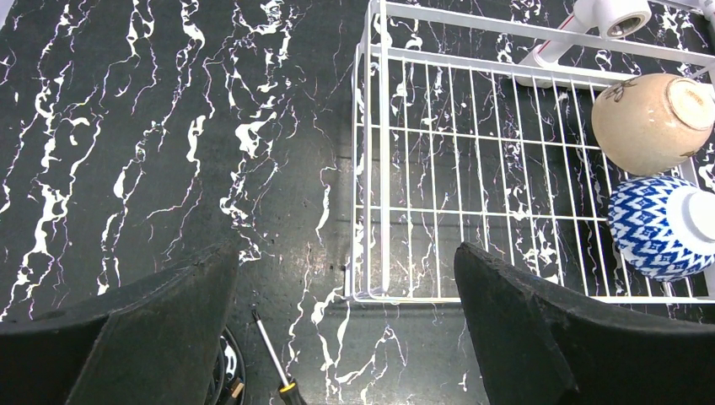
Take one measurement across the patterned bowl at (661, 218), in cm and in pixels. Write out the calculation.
Physical size ≈ 10.7 cm
Opposite edges: (661, 176), (661, 281)
Size in the image = 281 - 176 = 105 px
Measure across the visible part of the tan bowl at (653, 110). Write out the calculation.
Physical size ≈ 10.4 cm
Opposite edges: (640, 76), (671, 168)
Size in the image = √((671 - 640)² + (168 - 76)²) = 97 px
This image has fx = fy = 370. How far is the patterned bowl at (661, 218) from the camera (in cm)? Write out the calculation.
Depth = focal length · physical size / size in the image = 370 · 10.7 / 105 = 37.7 cm
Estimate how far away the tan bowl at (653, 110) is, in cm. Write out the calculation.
Depth = focal length · physical size / size in the image = 370 · 10.4 / 97 = 39.7 cm
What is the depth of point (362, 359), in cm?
34.6
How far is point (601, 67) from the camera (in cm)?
51.0
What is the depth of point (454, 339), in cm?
36.8
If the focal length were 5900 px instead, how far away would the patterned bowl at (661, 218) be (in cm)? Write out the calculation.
Depth = focal length · physical size / size in the image = 5900 · 10.7 / 105 = 601.2 cm
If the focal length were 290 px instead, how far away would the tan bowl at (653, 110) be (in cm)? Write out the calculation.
Depth = focal length · physical size / size in the image = 290 · 10.4 / 97 = 31.1 cm
